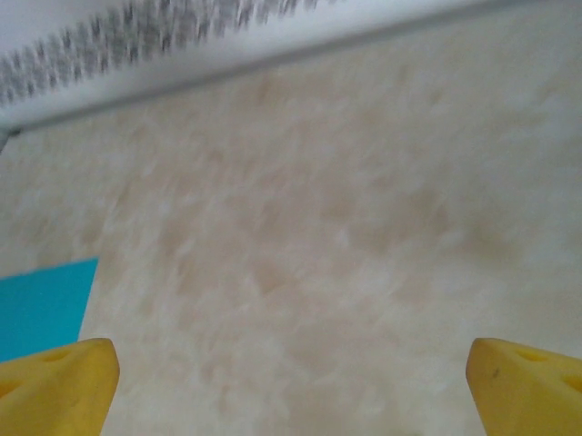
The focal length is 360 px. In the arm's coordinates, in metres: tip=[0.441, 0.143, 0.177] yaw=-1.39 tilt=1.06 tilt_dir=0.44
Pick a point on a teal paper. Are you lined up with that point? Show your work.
Teal paper: at (43, 302)
Going straight down, the gripper lands at: (401, 402)
Gap right in the image ≈ -0.383 m
Gap up in the image ≈ 0.116 m
Image right, in the arm's axes = (cos(yaw), sin(yaw)) = (cos(-1.39), sin(-1.39)) = (0.180, -0.984)
Image up, in the arm's axes = (-sin(yaw), cos(yaw)) = (0.984, 0.180)
Move = gap right * image right + gap up * image up = -0.383 * (0.180, -0.984) + 0.116 * (0.984, 0.180) = (0.045, 0.398) m
Target = tip + move = (0.441, 0.143) + (0.045, 0.398) = (0.486, 0.541) m
Length of the move = sqrt(0.045^2 + 0.398^2) = 0.401 m
Lined up (within 0.02 m)? 0.401 >= 0.02, so no
